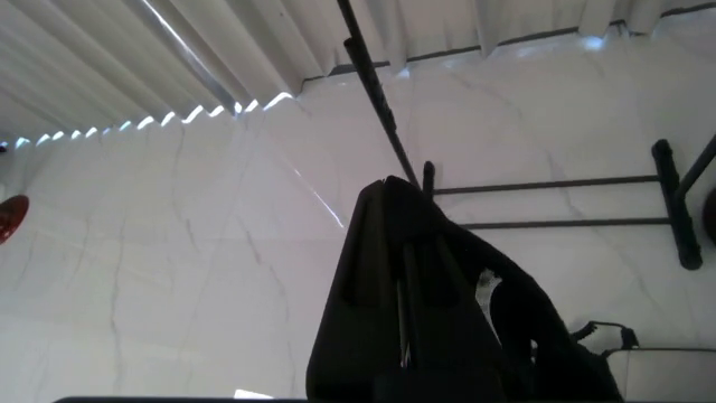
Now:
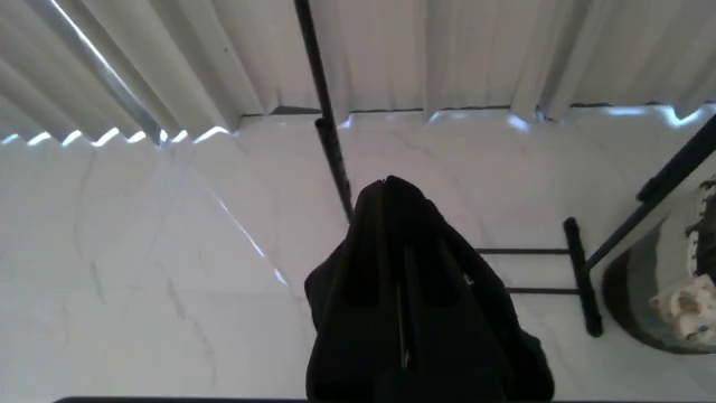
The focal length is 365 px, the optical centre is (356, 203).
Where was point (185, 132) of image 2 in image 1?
[255, 101]
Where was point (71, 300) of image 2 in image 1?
[173, 251]
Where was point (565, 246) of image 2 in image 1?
[654, 173]
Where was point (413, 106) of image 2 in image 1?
[471, 44]
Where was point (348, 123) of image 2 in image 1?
[406, 73]
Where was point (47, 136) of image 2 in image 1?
[150, 119]
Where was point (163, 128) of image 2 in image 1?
[237, 99]
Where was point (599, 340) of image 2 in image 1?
[696, 273]
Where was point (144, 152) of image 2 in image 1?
[223, 124]
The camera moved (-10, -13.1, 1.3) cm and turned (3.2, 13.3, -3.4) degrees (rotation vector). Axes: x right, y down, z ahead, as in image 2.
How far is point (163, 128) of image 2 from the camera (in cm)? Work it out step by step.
Same point in image 1: (237, 99)
Lens distortion: small
Without the rotation = (237, 99) rotated by (-3.2, -13.3, 3.4) degrees = (143, 101)
Parallax in y = 101 - 128 = -27 px
Pixels from centre = 101 - 203 = -102 px
Depth = (focal length · move down - pixels from centre · move ahead) / parallax = (365 · (-13.1) - (-102) · 1.3) / (-27) = (-4781.5 - (-132.6)) / (-27) = -4648.9 / (-27) = 172.2 cm
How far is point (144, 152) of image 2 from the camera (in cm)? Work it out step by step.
Same point in image 1: (223, 124)
Lens distortion: small
Without the rotation = (223, 124) rotated by (-3.2, -13.3, 3.4) degrees = (124, 126)
Parallax in y = 126 - 152 = -26 px
Pixels from centre = 126 - 203 = -77 px
Depth = (focal length · move down - pixels from centre · move ahead) / parallax = (365 · (-13.1) - (-77) · 1.3) / (-26) = (-4781.5 - (-100.1)) / (-26) = -4681.4 / (-26) = 180.1 cm
